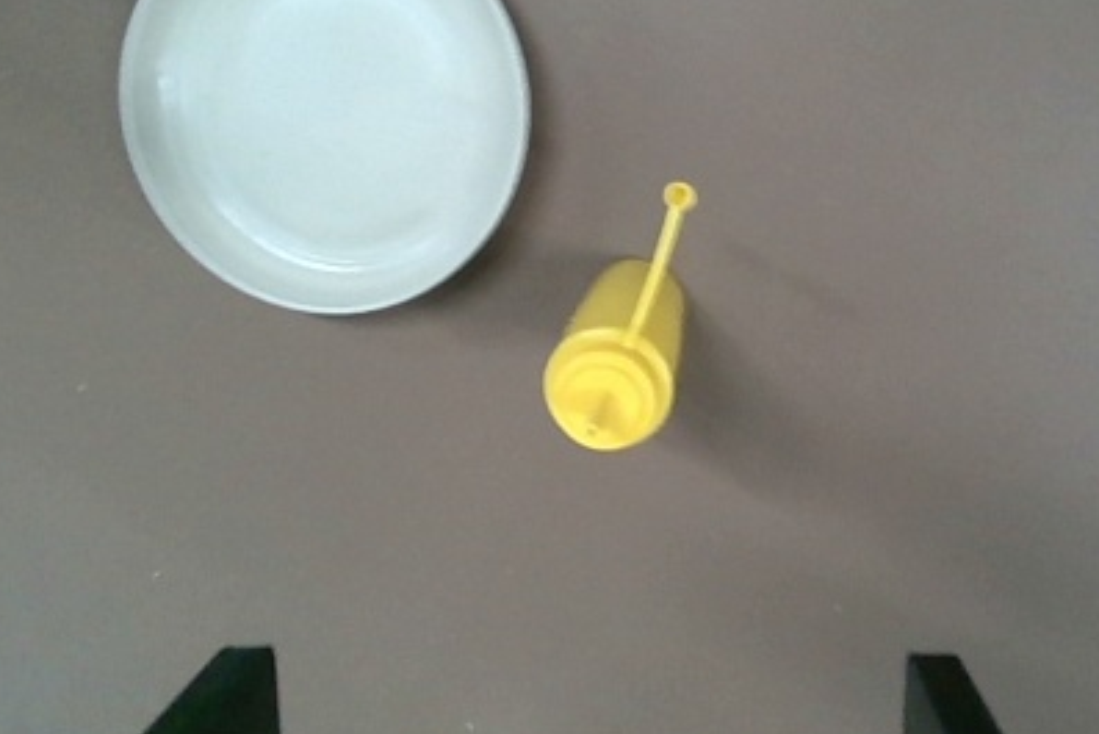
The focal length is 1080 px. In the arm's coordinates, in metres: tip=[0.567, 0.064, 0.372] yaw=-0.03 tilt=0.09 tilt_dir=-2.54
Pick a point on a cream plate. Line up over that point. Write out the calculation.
Cream plate: pixel (322, 95)
Going straight down, the gripper lands at: (697, 280)
Error right in the image ≈ -0.183 m
Error up in the image ≈ 0.092 m
Image right, in the arm's axes = (cos(yaw), sin(yaw)) = (cos(-0.03), sin(-0.03)) = (1.000, -0.030)
Image up, in the arm's axes = (-sin(yaw), cos(yaw)) = (0.030, 1.000)
Move = error right × image right + error up × image up = -0.183 × (1.000, -0.030) + 0.092 × (0.030, 1.000) = (-0.180, 0.097) m
New position = tip + move = (0.567, 0.064) + (-0.180, 0.097) = (0.387, 0.161) m
Length of the move = √((-0.180)² + 0.097²) = 0.204 m
Already lined up (within 0.02 m)? 0.204 ≥ 0.02, so no
